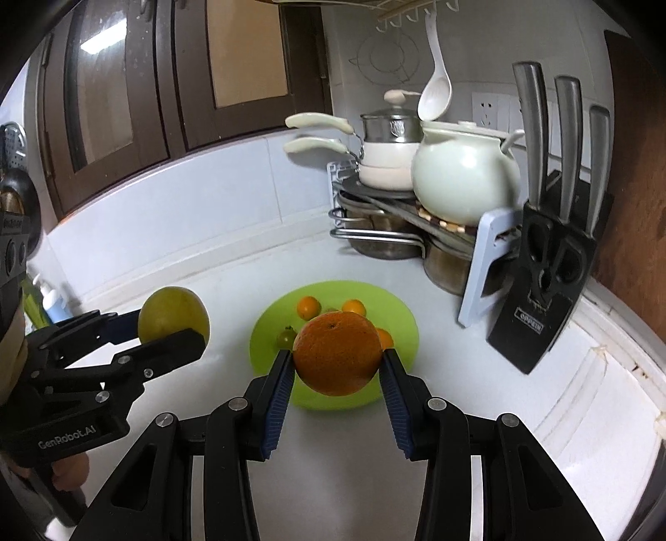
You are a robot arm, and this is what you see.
1. What's the distance from my viewpoint to the surface at [278, 130]? Reply in plain English.
505 mm or so.
2. Tell me the depth offset from the surface at [530, 194] to the surface at [410, 162]. Reply in plain English.
By about 198 mm.
3. Out of the surface at [233, 436] and the surface at [331, 285], which one is the farther away? Reply in plain English.
The surface at [331, 285] is the farther one.
4. How far does the surface at [151, 148] sit from the surface at [331, 285]? Reply in plain English.
Close to 503 mm.
5. More than 250 mm between the camera and the surface at [219, 285]? True or false?
True.
6. What distance is the surface at [151, 148] from the camera at? Reply in plain English.
It's about 396 mm away.
7. Taking depth into account, what's the distance between the surface at [278, 130] and the surface at [219, 285]? Reply in plain English.
Straight line: 373 mm.
8. Find the real distance, not the image one, between the surface at [530, 194] and the surface at [410, 162]. Reply in plain English.
Close to 239 mm.
